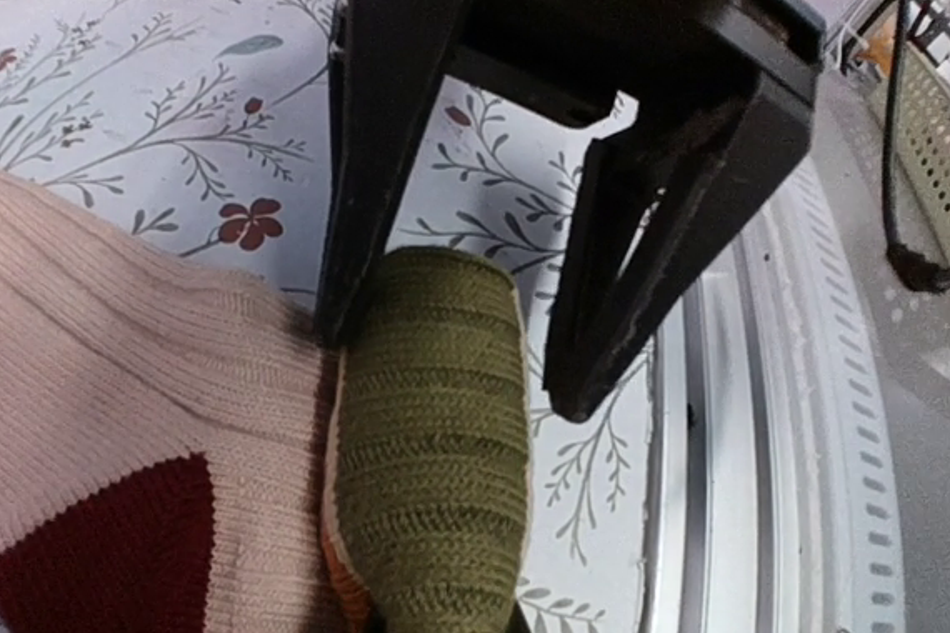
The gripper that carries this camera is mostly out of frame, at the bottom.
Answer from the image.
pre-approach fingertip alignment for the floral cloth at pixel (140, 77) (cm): 9.9 left and 9.7 up
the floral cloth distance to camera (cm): 15.3
